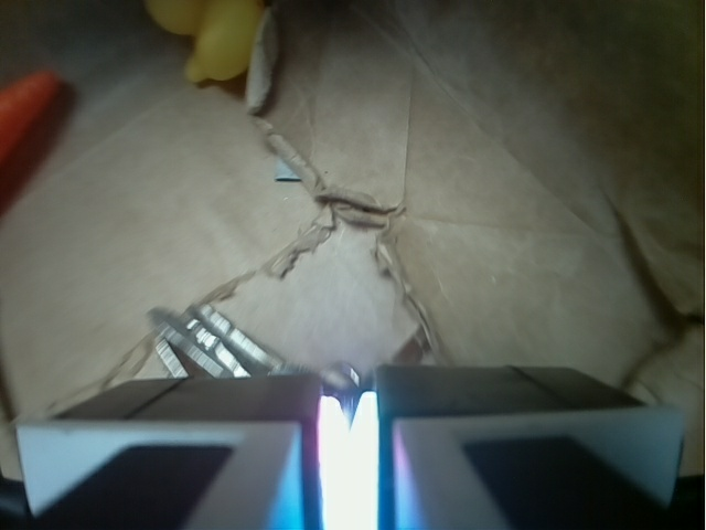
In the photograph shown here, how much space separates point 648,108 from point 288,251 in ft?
0.32

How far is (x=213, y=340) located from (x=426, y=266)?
6.0 cm

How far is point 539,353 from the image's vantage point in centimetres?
9.3

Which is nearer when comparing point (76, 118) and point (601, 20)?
point (601, 20)

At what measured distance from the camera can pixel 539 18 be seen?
9.1cm

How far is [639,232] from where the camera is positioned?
3.47 inches

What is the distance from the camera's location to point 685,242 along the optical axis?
7.8 cm

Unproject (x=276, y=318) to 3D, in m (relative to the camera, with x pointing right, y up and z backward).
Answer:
(-0.016, -0.013, -0.097)

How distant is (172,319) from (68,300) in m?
0.03

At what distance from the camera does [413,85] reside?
11.0 centimetres

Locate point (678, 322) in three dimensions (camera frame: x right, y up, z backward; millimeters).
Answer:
(84, -13, -81)

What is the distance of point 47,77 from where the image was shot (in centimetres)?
9.7

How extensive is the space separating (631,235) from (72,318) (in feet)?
0.50

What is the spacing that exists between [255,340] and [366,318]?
0.03m

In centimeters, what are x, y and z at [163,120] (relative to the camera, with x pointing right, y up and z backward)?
(-5.3, 4.6, -10.8)

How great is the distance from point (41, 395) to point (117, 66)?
0.10 meters

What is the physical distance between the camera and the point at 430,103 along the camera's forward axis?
10.9 centimetres

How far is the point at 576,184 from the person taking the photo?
10.0 centimetres

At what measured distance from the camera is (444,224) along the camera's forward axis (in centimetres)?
10.2
